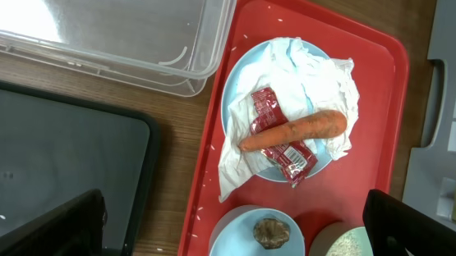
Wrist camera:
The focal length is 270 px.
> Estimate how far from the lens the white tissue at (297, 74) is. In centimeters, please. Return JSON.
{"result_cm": 35.4}
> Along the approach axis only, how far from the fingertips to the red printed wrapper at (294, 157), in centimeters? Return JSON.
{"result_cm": 20.9}
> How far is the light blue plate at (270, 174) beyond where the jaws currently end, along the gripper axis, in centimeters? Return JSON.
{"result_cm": 19.7}
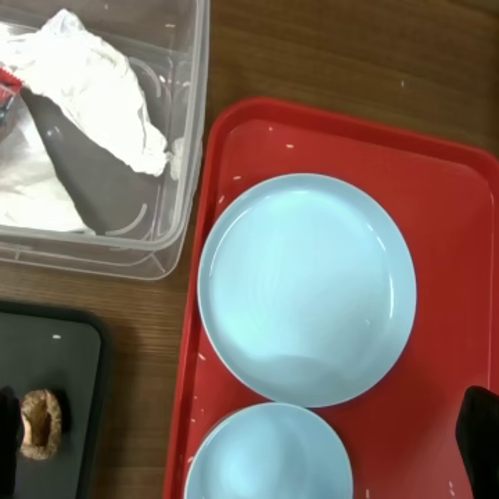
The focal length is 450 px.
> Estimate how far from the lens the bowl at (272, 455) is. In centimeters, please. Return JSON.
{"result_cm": 34.2}
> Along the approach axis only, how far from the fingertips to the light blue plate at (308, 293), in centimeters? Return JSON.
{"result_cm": 24.9}
